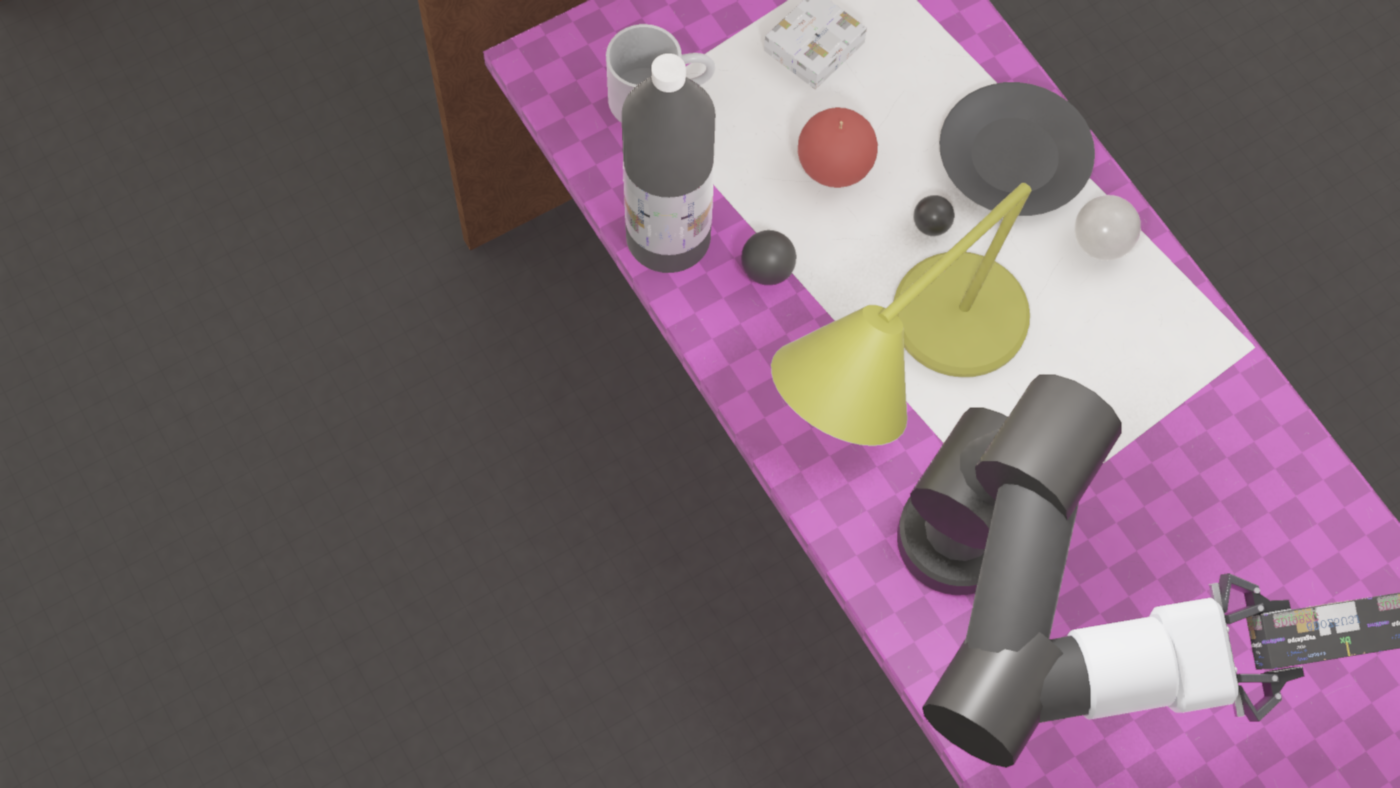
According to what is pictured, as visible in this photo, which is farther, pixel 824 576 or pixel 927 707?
pixel 824 576

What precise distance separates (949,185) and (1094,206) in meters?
0.160

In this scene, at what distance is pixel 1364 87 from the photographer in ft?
9.757

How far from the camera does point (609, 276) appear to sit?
9.281 ft

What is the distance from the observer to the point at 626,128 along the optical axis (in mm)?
1888

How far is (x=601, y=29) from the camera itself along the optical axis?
221.3cm

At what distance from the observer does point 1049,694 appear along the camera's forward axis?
166.0 centimetres

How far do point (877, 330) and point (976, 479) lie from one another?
0.158 meters

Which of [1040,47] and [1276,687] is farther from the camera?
[1040,47]

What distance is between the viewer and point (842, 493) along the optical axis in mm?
1995

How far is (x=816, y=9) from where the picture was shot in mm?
2191

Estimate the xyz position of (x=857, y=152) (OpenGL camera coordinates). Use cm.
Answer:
(16.0, 24.6, -207.5)

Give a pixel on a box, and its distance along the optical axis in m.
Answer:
(815, 40), 2.175 m

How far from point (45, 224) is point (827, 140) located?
4.269 ft

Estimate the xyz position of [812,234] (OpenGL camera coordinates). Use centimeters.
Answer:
(11.6, 16.5, -211.2)

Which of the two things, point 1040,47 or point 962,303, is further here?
point 1040,47

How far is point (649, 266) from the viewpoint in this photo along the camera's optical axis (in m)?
2.088

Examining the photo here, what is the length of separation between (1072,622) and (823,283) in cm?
42.7
